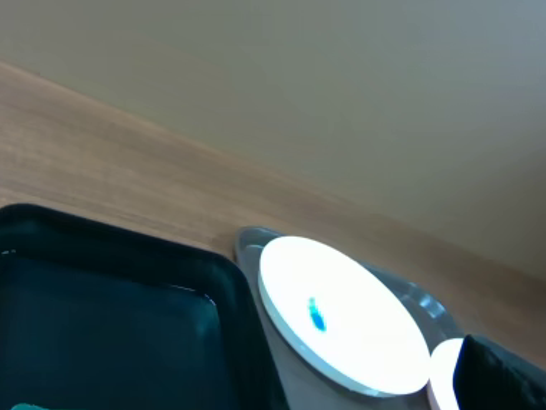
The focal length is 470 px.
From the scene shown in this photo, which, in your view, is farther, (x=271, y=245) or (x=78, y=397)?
(x=271, y=245)

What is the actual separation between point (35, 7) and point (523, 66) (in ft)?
2.13

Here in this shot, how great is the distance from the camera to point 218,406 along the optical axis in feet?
1.00

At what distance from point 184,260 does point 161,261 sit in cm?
1.8

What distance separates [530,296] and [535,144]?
0.28m

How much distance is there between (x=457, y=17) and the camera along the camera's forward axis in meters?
0.62

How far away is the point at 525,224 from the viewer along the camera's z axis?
88.5 cm

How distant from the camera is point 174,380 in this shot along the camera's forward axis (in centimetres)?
30.0

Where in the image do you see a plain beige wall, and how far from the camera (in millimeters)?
(340, 55), 614 millimeters

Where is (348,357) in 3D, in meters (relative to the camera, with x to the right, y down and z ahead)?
(0.065, 0.133, 0.417)

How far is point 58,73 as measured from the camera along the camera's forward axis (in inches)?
21.18

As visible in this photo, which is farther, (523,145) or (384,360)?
(523,145)

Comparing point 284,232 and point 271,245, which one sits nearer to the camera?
point 271,245

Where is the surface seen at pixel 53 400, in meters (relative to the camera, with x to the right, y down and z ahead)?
(-0.120, 0.107, 0.244)

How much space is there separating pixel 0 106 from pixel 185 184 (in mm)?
205

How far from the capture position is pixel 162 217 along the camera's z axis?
44.2 cm

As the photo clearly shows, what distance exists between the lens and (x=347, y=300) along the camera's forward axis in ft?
1.61

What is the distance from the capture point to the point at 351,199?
2.495ft
